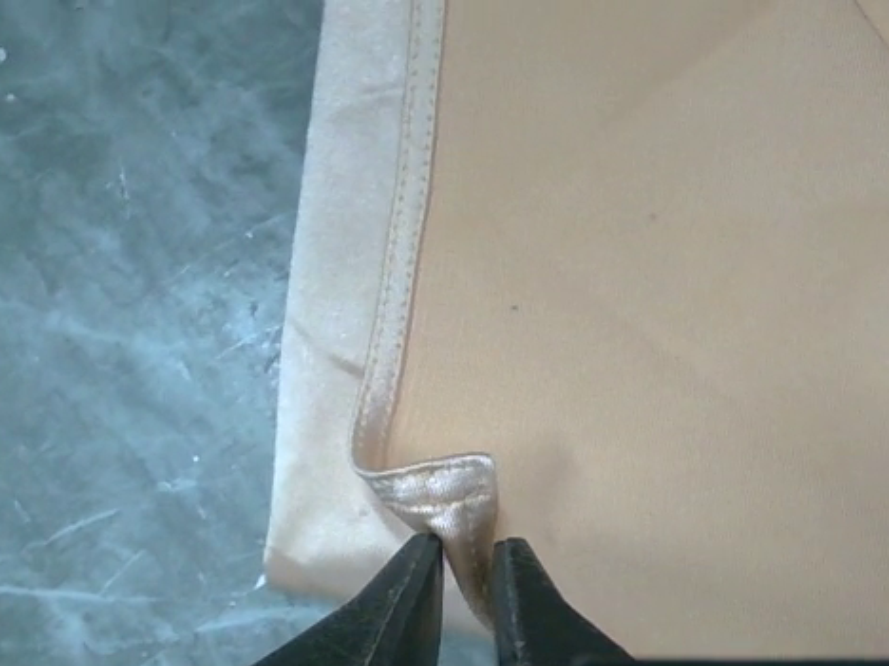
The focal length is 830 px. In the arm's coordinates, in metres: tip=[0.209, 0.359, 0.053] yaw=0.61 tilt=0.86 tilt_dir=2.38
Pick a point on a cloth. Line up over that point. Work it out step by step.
Cloth: at (829, 285)
Where the gripper would land: (513, 528)
Gap right in the image ≈ 0.067 m
Gap up in the image ≈ 0.053 m
Image right, in the arm's axes = (cos(yaw), sin(yaw)) = (cos(0.61), sin(0.61)) = (0.820, 0.573)
Image up, in the arm's axes = (-sin(yaw), cos(yaw)) = (-0.573, 0.820)
Move = gap right × image right + gap up × image up = 0.067 × (0.820, 0.573) + 0.053 × (-0.573, 0.820) = (0.025, 0.082) m
New position = tip + move = (0.209, 0.359) + (0.025, 0.082) = (0.234, 0.441) m
Distance to move = √(0.025² + 0.082²) = 0.086 m
Lined up to begin with (within 0.02 m)? 0.086 ≥ 0.02, so no
